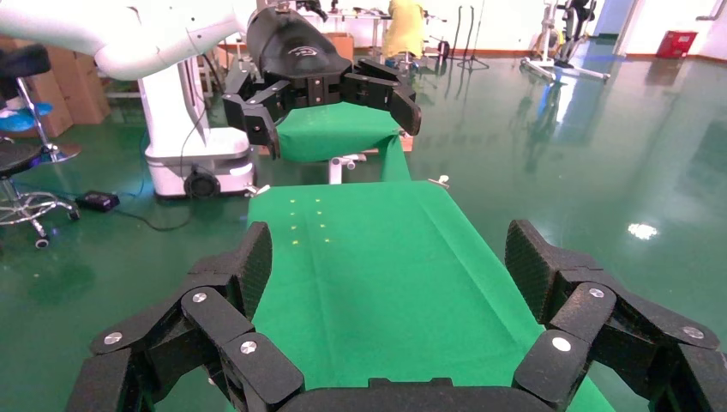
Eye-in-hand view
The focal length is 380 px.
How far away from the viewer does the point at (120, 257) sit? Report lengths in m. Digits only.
1.540
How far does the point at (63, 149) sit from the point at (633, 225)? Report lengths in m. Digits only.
3.393
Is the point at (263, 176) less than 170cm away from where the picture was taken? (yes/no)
No
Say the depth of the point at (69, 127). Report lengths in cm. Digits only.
264.3
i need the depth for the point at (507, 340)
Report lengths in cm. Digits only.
64.7
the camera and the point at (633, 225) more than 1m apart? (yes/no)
Yes
